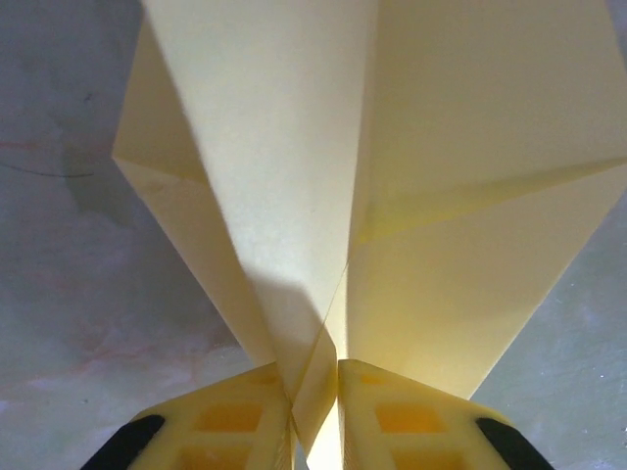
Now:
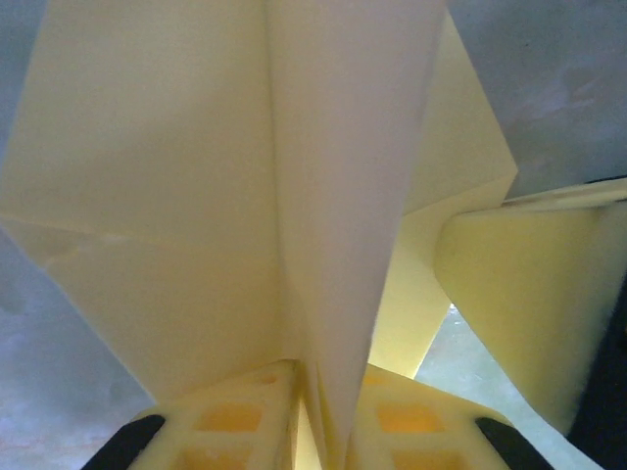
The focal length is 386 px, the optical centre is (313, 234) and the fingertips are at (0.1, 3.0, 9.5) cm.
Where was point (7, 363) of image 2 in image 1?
[117, 276]
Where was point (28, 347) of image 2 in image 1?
[136, 260]
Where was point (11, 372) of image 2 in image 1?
[121, 284]
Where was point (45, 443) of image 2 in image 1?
[149, 353]
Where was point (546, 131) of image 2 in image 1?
out of view
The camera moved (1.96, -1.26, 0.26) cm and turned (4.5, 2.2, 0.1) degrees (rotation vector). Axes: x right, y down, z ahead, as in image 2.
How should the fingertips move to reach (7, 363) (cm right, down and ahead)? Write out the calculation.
Match in image 1: (117, 276)
Lens distortion: small
Without the rotation = (117, 276) rotated by (-4.5, -2.2, -0.1) degrees = (96, 309)
Shift in x = 96 − 7 = 89 px
Pixels from centre = 96 − 313 = -217 px
Depth = (focal length × move right − pixels from centre × move ahead) ÷ shift = (386 × 1.96 − (-217) × 0.26) ÷ 89 = (756.56 − (-56.42)) ÷ 89 = 812.98 ÷ 89 = 9.1 cm
Right of the camera = (x − centre x) × depth ÷ focal length = (7 − 313) × 9.1 ÷ 386 = -7.2 cm
Down from the camera = (y − centre y) × depth ÷ focal length = (363 − 234) × 9.1 ÷ 386 = 3.0 cm
Offset = (right, down, depth) − fingertips = (-7.2, 3.0, 9.1) − (0.1, 3.0, 9.5) = (-7.3, 0.0, -0.4) cm
Between the fingers? no
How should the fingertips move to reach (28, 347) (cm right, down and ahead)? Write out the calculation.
Match in image 1: (136, 260)
Lens distortion: small
Without the rotation = (136, 260) rotated by (-4.5, -2.2, -0.1) degrees = (116, 292)
Shift in x = 116 − 28 = 88 px
Pixels from centre = 116 − 313 = -197 px
Depth = (focal length × move right − pixels from centre × move ahead) ÷ shift = (386 × 1.96 − (-197) × 0.26) ÷ 88 = (756.56 − (-51.22)) ÷ 88 = 807.78 ÷ 88 = 9.2 cm
Right of the camera = (x − centre x) × depth ÷ focal length = (28 − 313) × 9.2 ÷ 386 = -6.8 cm
Down from the camera = (y − centre y) × depth ÷ focal length = (347 − 234) × 9.2 ÷ 386 = 2.7 cm
Offset = (right, down, depth) − fingertips = (-6.8, 2.7, 9.2) − (0.1, 3.0, 9.5) = (-6.9, -0.3, -0.3) cm
Between the fingers? no
